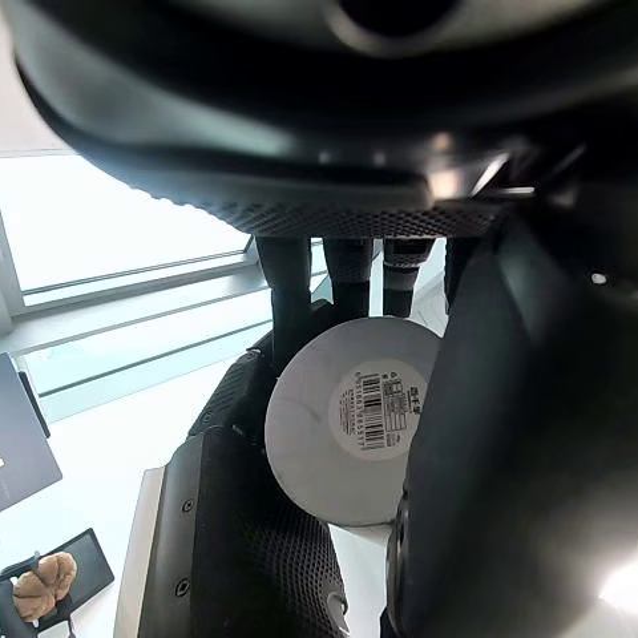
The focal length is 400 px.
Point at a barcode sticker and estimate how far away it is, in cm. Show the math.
Location: (379, 399)
Endpoints: (364, 457), (387, 360)
Size in pixels = sqrt((387 - 364)^2 + (457 - 360)^2) = 100 px
Physical size ≈ 2.7 cm
Distance from the camera = focal length * physical size / size in pixels = 400 * 2.7 / 100 = 10.8 cm
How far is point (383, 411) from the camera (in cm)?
10.5
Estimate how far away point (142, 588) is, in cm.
11.8
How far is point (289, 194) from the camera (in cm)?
5.6
